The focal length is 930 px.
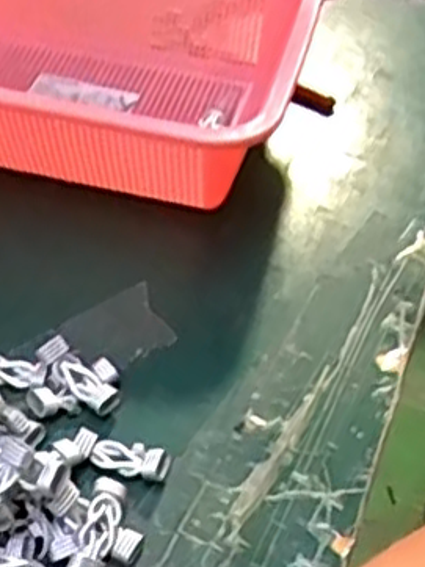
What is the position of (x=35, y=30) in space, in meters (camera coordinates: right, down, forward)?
(-0.116, -0.164, 0.632)

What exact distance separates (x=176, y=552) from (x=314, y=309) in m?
0.161

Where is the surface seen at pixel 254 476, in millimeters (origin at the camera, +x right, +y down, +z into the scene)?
(19, 88, 416)

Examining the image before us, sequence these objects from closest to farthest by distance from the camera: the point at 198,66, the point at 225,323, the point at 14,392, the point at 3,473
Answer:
the point at 3,473
the point at 14,392
the point at 225,323
the point at 198,66

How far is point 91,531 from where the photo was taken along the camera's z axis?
379mm

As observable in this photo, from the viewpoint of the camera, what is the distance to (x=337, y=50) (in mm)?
629

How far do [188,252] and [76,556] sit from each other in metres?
0.207

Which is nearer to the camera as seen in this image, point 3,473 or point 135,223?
point 3,473

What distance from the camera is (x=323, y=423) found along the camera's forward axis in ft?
1.440

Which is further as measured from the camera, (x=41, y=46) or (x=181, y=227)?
(x=41, y=46)

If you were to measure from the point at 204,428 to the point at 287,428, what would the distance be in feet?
0.130

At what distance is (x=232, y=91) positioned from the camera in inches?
24.23

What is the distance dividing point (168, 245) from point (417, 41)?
26.1cm

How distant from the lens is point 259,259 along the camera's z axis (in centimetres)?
52.3

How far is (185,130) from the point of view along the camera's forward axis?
0.471 meters

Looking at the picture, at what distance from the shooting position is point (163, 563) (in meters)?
0.381

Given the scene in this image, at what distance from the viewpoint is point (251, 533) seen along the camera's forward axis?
1.289 feet

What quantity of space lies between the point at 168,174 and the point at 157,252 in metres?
0.044

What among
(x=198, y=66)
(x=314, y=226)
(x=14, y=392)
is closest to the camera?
(x=14, y=392)

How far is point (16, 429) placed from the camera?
0.414 m

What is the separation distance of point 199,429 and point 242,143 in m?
0.144

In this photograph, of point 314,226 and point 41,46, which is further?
point 41,46

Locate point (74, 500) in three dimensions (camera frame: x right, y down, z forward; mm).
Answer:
(-58, 91, 382)
